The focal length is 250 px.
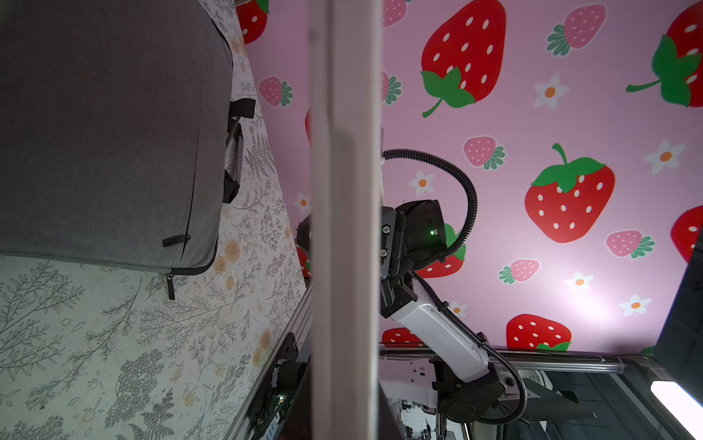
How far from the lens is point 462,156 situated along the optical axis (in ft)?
1.933

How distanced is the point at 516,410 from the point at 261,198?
579 mm

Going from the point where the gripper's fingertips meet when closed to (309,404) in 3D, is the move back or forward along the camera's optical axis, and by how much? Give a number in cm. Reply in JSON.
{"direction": "back", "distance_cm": 2.6}

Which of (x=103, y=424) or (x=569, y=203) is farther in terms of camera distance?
(x=569, y=203)

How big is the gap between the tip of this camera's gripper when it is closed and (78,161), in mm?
285

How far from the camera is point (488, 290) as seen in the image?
684mm

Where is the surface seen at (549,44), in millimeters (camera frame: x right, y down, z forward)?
(408, -336, 492)

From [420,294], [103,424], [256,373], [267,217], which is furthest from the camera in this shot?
[267,217]

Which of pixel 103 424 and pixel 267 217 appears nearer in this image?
pixel 103 424

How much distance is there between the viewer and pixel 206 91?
1.215 feet

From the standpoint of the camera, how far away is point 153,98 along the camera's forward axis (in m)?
0.288

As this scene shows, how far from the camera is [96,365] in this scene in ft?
0.793

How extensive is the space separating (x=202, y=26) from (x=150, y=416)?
1.649 ft

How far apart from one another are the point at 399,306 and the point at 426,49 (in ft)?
1.689

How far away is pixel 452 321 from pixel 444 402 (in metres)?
0.146

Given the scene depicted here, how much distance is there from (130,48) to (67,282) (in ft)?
0.770

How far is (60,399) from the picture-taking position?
21.6 cm

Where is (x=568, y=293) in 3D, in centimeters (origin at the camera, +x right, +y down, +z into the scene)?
(58.3, 17.1, 63.9)

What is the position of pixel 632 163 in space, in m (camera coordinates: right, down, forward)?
(0.615, -0.121, 0.526)

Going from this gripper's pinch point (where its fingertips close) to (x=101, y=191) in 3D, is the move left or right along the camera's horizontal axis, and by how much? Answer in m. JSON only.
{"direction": "left", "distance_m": 0.232}

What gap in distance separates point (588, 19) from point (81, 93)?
0.790m

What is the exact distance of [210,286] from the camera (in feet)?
1.270

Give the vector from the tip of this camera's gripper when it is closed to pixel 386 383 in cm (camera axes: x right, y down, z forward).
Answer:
(7.9, 23.9, 38.0)

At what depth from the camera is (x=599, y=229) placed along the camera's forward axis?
57.6 cm

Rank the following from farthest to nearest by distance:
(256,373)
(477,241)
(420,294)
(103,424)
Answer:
(477,241) > (256,373) > (420,294) > (103,424)

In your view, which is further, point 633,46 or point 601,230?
point 601,230

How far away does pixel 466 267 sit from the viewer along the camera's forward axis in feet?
2.211
